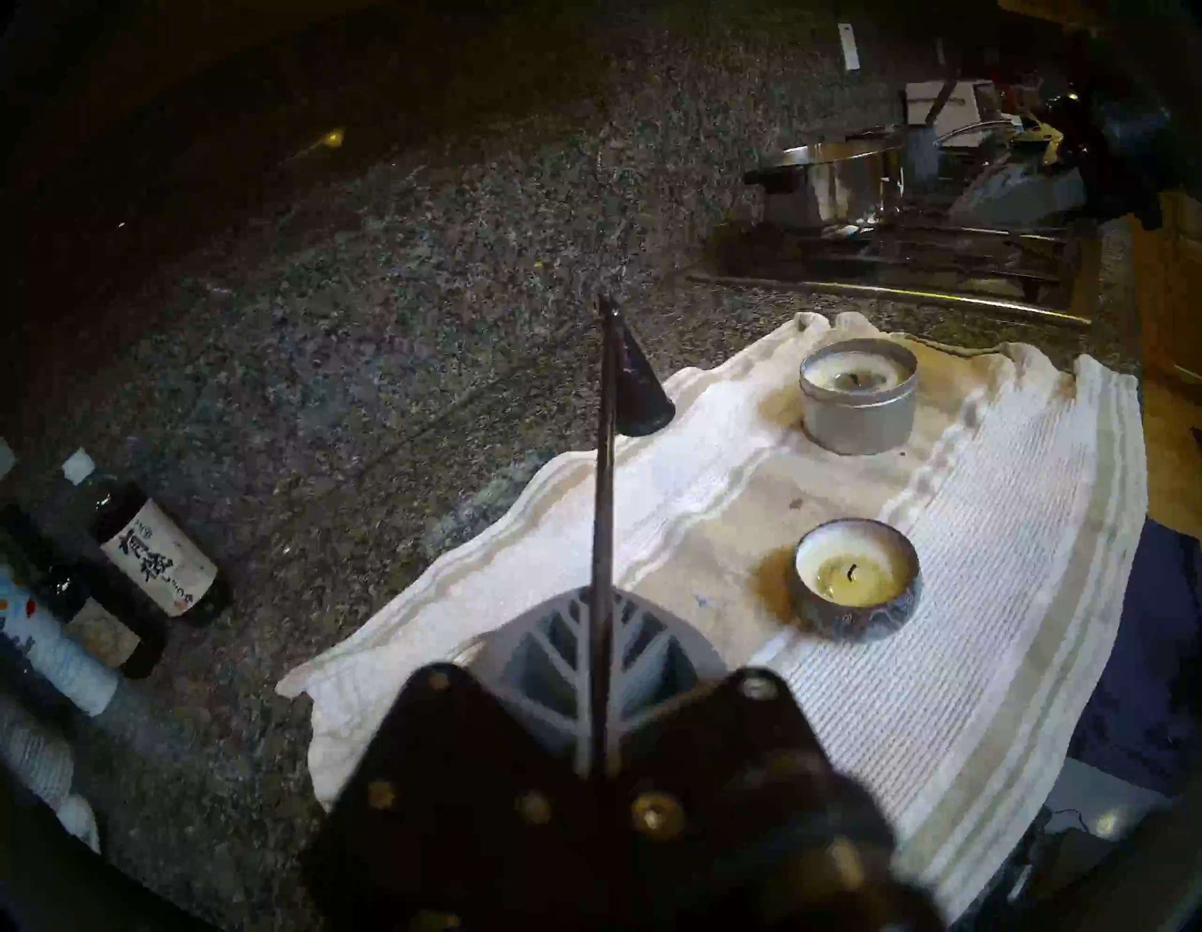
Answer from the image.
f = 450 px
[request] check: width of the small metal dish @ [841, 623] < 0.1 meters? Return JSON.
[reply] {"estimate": true}
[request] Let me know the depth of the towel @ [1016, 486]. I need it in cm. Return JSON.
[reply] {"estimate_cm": 24.4}
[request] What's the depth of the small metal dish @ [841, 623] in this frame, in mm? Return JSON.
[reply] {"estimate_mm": 197}
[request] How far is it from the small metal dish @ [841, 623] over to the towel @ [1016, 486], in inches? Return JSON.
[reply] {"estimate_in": 6.5}
